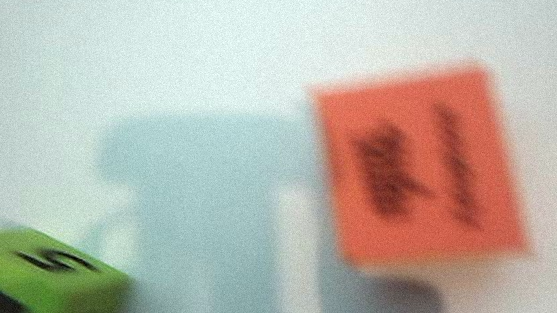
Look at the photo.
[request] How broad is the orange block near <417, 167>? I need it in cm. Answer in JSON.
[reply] {"value_cm": 4.9}
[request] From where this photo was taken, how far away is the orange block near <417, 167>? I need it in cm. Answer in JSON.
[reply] {"value_cm": 17.4}
